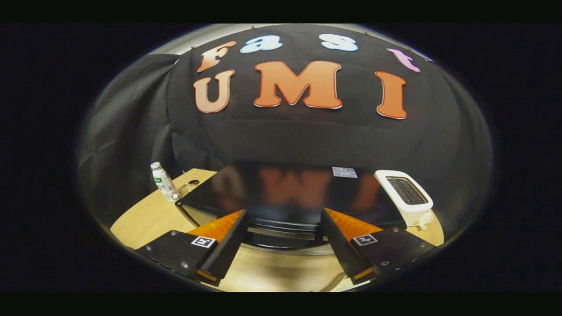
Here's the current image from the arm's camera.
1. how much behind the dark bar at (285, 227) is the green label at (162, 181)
22.0 centimetres
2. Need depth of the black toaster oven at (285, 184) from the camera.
26.4 centimetres
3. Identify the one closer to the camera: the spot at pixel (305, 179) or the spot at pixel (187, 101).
the spot at pixel (305, 179)
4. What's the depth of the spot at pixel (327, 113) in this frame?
54.4 centimetres
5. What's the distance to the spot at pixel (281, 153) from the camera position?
68.5 centimetres
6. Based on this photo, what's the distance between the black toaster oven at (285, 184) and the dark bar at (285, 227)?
11.4 centimetres
